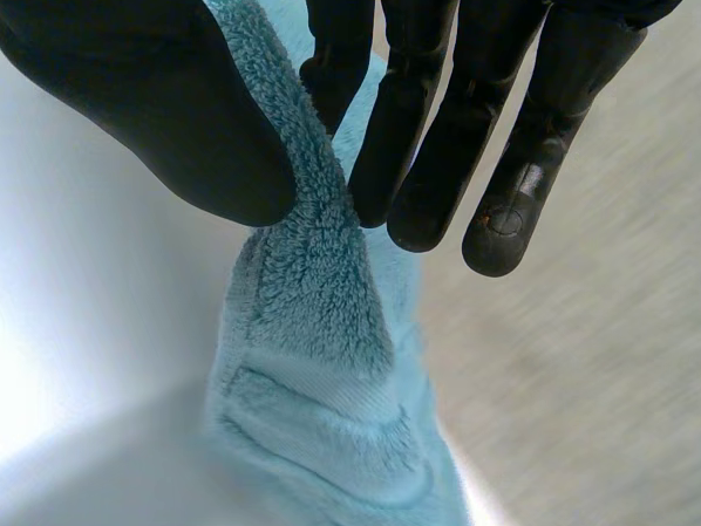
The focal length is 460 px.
Which sits further from the lens, the spot at pixel 563,510 or the spot at pixel 107,184? -> The spot at pixel 563,510.
The spot at pixel 626,218 or the spot at pixel 465,340: which one is nearer the camera? -> The spot at pixel 626,218.
camera to the spot at pixel 90,197 distance pls -> Approximately 44.5 cm.
I need to know if the spot at pixel 478,480 is closer than 110 cm to the camera. Write 1 for yes and 0 for no. -> 1
what's the real distance the spot at pixel 626,218 to the spot at pixel 478,480 -> Approximately 39.4 cm.
Now find how far the spot at pixel 563,510 is from the spot at pixel 465,340. -> Approximately 24.8 cm.
